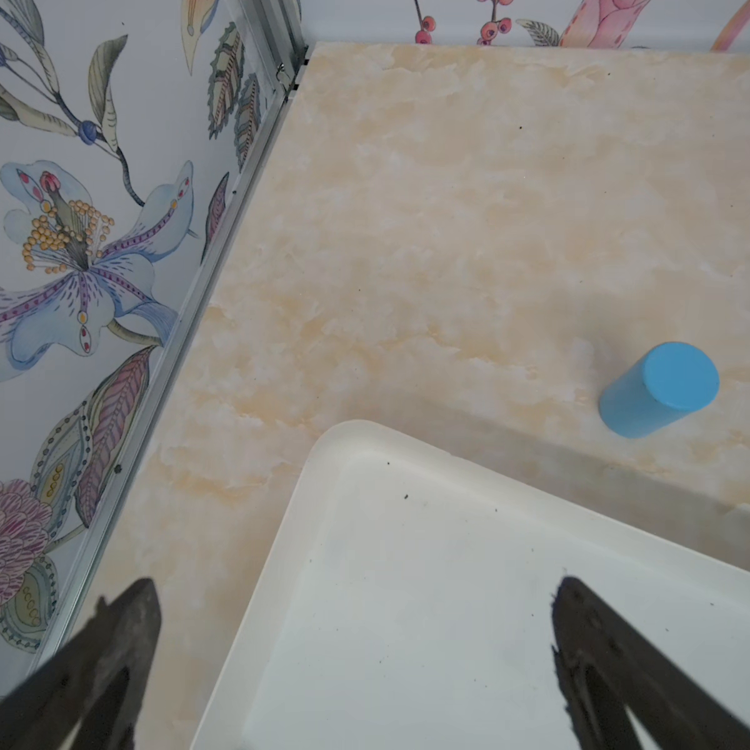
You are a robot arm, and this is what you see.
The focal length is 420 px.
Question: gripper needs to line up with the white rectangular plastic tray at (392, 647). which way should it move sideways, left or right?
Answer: right

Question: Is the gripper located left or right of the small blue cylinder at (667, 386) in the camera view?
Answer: left

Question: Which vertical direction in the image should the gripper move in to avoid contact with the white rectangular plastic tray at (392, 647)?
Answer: up

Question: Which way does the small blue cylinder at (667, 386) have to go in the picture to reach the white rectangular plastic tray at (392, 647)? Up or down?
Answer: down

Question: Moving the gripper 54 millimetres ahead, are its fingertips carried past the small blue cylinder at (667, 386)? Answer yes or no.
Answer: no

